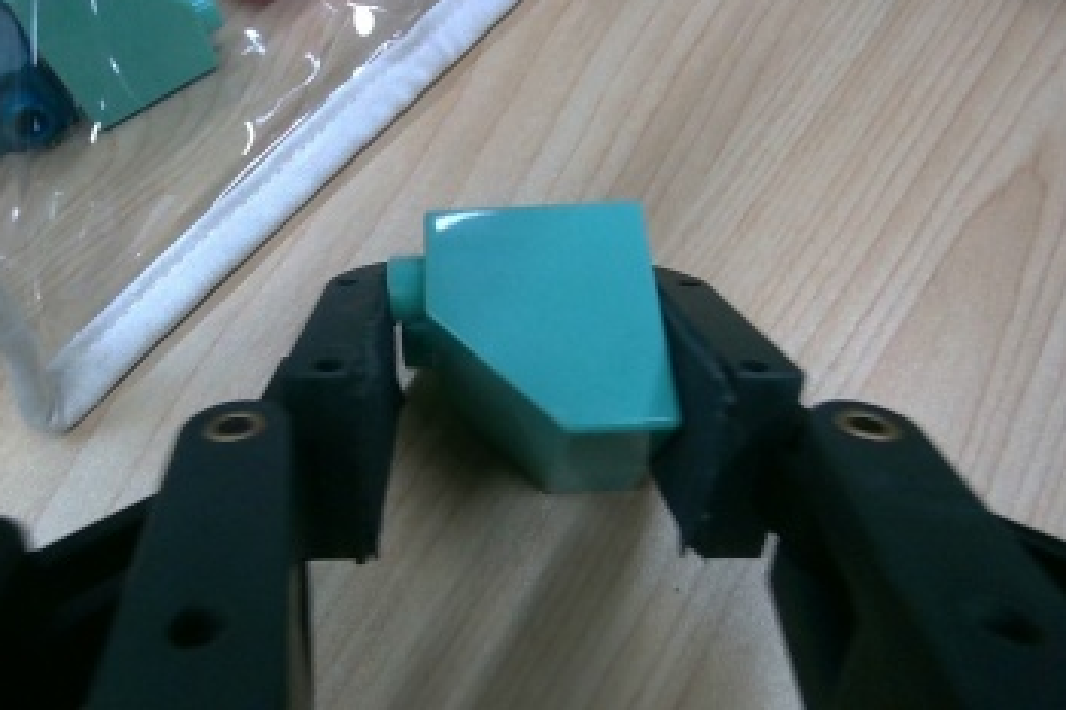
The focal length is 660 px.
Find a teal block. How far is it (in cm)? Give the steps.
Location: (543, 336)
Edges: (435, 369), (661, 323)
Apparent size = √((661 − 435)² + (369 − 323)²) = 231 px
True size ≈ 3.0 cm
Distance from the camera = focal length × true size ÷ apparent size = 660 × 3.0 ÷ 231 = 8.6 cm
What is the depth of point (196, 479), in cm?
6.2
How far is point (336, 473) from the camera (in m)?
0.075
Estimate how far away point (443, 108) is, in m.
0.138
